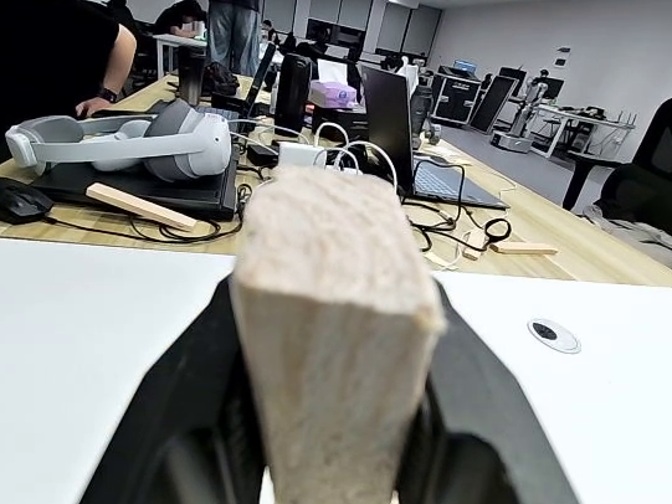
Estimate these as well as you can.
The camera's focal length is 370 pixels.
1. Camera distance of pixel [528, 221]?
77.5 centimeters.
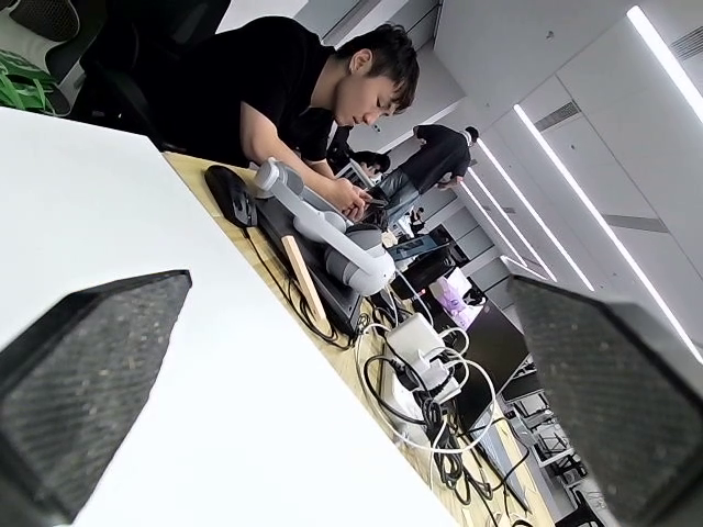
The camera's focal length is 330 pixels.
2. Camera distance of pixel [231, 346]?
29.8 centimeters.
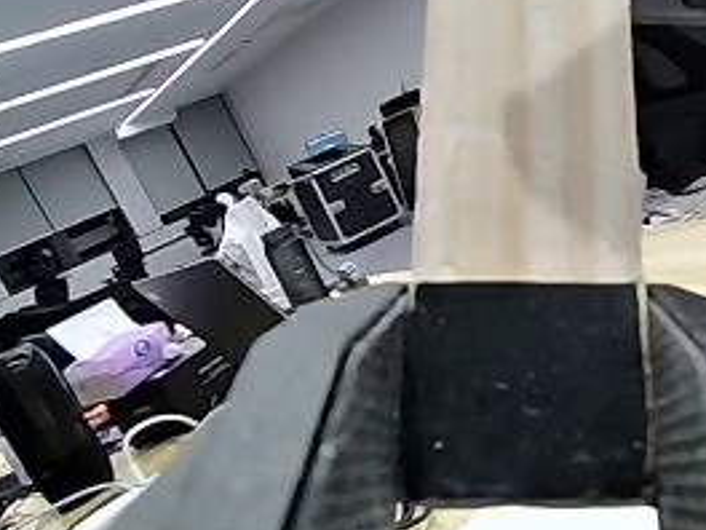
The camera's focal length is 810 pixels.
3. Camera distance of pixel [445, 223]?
10.1 centimeters.
